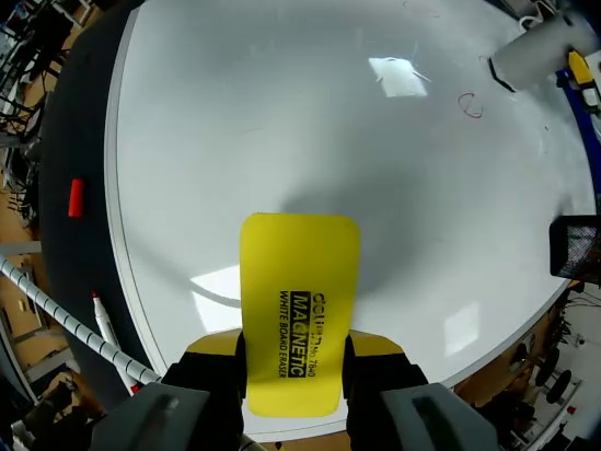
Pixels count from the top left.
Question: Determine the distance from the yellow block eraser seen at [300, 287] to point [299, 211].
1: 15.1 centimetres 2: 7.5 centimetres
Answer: 2

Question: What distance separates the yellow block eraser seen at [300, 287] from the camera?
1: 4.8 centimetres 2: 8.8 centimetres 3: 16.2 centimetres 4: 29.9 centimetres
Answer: 2

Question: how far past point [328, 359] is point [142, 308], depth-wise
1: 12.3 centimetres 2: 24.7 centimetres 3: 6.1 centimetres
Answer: 3

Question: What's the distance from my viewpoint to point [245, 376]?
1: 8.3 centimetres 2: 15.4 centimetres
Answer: 1

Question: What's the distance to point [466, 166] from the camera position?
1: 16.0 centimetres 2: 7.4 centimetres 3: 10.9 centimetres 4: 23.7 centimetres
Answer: 1

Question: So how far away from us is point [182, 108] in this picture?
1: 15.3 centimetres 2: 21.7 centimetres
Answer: 1

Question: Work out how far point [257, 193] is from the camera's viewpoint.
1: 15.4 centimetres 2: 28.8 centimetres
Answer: 1

